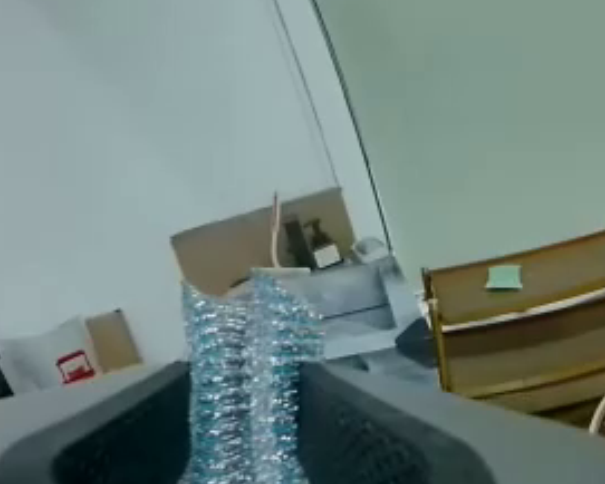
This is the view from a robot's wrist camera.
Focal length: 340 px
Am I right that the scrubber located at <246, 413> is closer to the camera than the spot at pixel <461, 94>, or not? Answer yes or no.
Yes.
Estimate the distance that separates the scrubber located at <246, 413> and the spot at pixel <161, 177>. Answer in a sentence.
In the real scene, the scrubber located at <246, 413> and the spot at pixel <161, 177> are separated by 111.0 centimeters, point to point.
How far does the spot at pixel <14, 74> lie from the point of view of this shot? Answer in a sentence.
Relative to the camera, the spot at pixel <14, 74> sits at a depth of 102.0 centimeters.
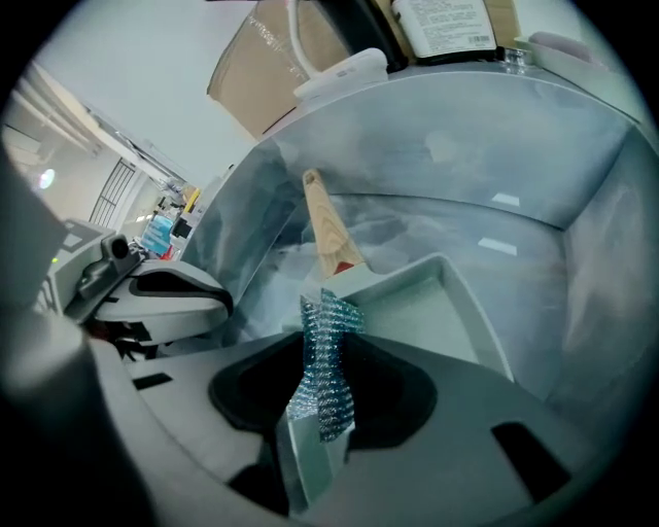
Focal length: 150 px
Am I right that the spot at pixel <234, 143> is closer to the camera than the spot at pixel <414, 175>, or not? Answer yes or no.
No.
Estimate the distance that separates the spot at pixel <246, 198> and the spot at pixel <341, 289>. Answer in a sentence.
In the real scene, the spot at pixel <246, 198> and the spot at pixel <341, 289> are separated by 21.3 centimeters, point to point.
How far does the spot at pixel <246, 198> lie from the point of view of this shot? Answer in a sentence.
Relative to the camera, the spot at pixel <246, 198> sits at a depth of 22.7 centimeters.
